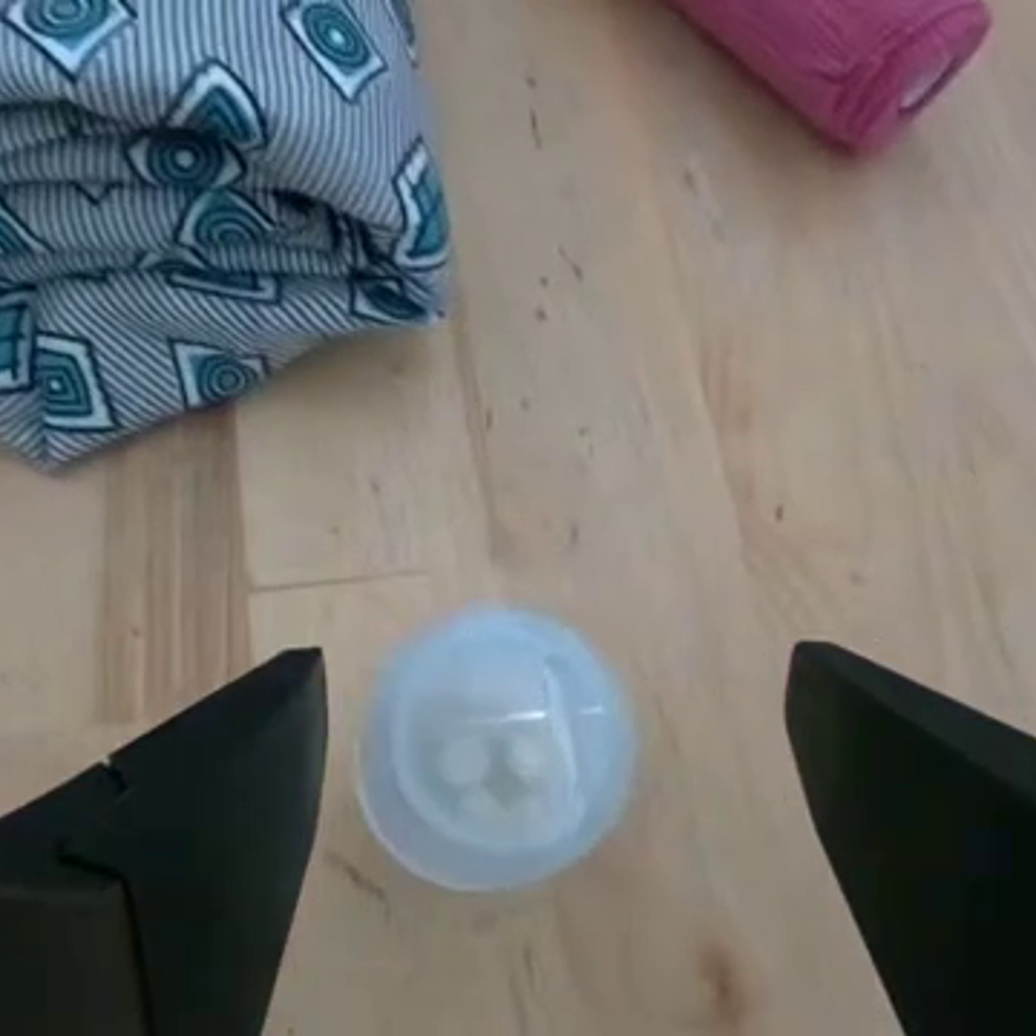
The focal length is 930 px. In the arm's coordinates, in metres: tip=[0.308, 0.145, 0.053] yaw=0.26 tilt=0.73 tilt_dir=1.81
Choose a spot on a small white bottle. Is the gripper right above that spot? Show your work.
Small white bottle: pixel (496, 746)
Going straight down, the gripper lands at: (554, 685)
Offset right in the picture ~ -0.007 m
Offset up in the picture ~ -0.007 m
Picture right, in the arm's axes = (cos(yaw), sin(yaw)) = (cos(0.26), sin(0.26)) = (0.966, 0.257)
Picture up, in the arm's axes = (-sin(yaw), cos(yaw)) = (-0.257, 0.966)
Move = offset right * picture right + offset up * picture up = -0.007 * (0.966, 0.257) + (-0.007) * (-0.257, 0.966) = (-0.005, -0.009) m
Target = tip + move = (0.308, 0.145) + (-0.005, -0.009) = (0.303, 0.136) m
Distance to move = sqrt((-0.005)**2 + (-0.009)**2) = 0.010 m
Lined up (within 0.02 m)? 0.010 < 0.02, so yes
